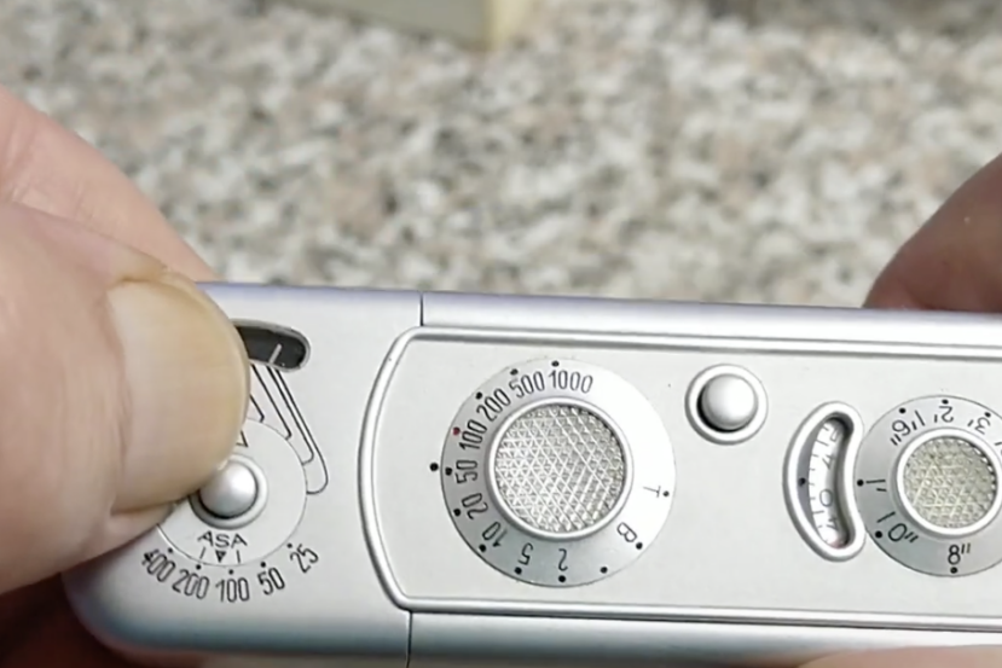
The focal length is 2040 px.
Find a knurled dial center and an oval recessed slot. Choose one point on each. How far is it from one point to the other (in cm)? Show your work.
Knurled dial center: at (560, 469), depth: about 15.1 cm
Oval recessed slot: at (826, 482), depth: about 15.2 cm
Difference across the image: about 2.0 cm
Depth difference = 15.2 - 15.1 = 0.1 cm
Total distance = sqrt(difference across the image^2 + depth difference^2) = sqrt(2.0^2 + 0.1^2) = 2.0 cm
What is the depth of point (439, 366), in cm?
15.2
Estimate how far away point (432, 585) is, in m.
0.150
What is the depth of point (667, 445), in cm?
15.2
